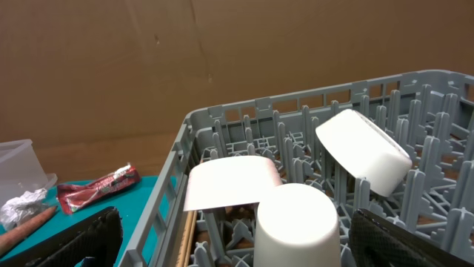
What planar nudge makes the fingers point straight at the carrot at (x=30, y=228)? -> 0.322 meters to the left, 0.222 meters down
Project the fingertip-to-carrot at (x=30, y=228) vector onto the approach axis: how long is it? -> approximately 0.204 meters
